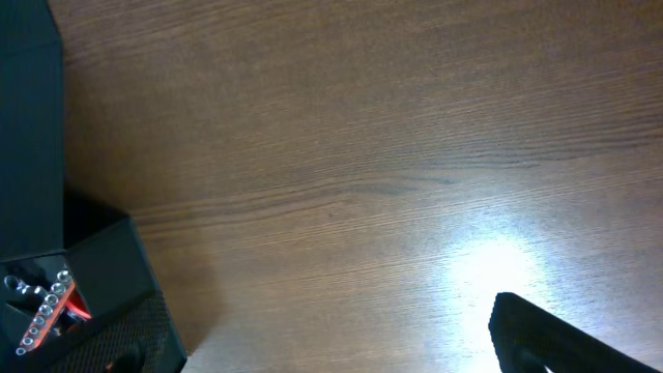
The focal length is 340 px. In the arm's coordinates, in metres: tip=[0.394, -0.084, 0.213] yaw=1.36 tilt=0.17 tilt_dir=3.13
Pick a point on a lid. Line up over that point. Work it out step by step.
Lid: at (31, 51)
Spot straight below the gripper: (338, 160)
Error right in the picture ≈ -0.268 m
Error up in the picture ≈ 0.094 m
Picture right, in the arm's axes = (cos(yaw), sin(yaw)) = (cos(1.36), sin(1.36)) = (0.209, 0.978)
Picture up, in the arm's axes = (-sin(yaw), cos(yaw)) = (-0.978, 0.209)
Move = error right × picture right + error up × picture up = -0.268 × (0.209, 0.978) + 0.094 × (-0.978, 0.209) = (-0.148, -0.242) m
New position = tip + move = (0.394, -0.084) + (-0.148, -0.242) = (0.246, -0.326) m
Length of the move = √((-0.148)² + (-0.242)²) = 0.284 m
Lined up before moving (within 0.02 m)? 0.284 ≥ 0.02, so no
